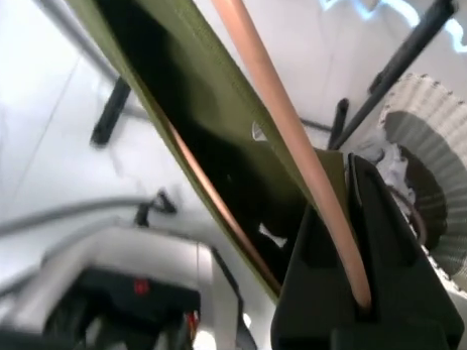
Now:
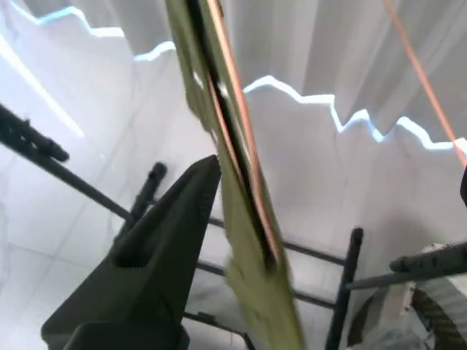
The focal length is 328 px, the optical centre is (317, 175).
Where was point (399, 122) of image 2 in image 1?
[385, 0]
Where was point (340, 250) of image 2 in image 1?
[327, 119]
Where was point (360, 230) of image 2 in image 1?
[345, 101]
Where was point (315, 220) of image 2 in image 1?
[301, 92]
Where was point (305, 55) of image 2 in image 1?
out of view
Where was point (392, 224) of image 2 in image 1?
hidden
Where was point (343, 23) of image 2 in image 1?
out of view
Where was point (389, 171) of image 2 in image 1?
[375, 49]
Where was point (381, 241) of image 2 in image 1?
hidden
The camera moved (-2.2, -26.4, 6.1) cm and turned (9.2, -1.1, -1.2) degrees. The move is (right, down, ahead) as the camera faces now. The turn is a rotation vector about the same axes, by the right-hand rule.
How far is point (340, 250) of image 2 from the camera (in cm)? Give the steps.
In image 1: (327, 119)
Lens distortion: small
Without the rotation = (327, 119) rotated by (-9.2, 1.1, 1.2) degrees = (334, 172)
Parallax in y = 172 - 250 = -78 px
Pixels from centre = 172 - 175 = -3 px
Depth = (focal length * move down - pixels from centre * move ahead) / parallax = (328 * (-26.4) - (-3) * 6.1) / (-78) = (-8659.2 - (-18.3)) / (-78) = -8640.9 / (-78) = 110.8 cm
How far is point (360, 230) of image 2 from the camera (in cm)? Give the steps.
In image 1: (345, 101)
Lens distortion: small
Without the rotation = (345, 101) rotated by (-9.2, 1.1, 1.2) degrees = (352, 155)
Parallax in y = 155 - 230 = -75 px
Pixels from centre = 155 - 175 = -20 px
Depth = (focal length * move down - pixels from centre * move ahead) / parallax = (328 * (-26.4) - (-20) * 6.1) / (-75) = (-8659.2 - (-122)) / (-75) = -8537.2 / (-75) = 113.8 cm
